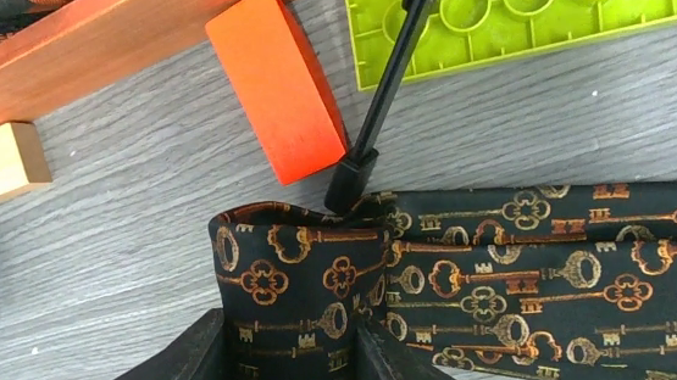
| the orange block at (264, 49) ↔ the lime Lego plate at (511, 12) distance | 6.9 cm |
| depth reading for the orange block at (264, 49) | 15.6 cm |
| the orange block at (264, 49) tip-to-tip length | 5.4 cm |
| the orange block at (264, 49) width, estimated | 2.6 cm |
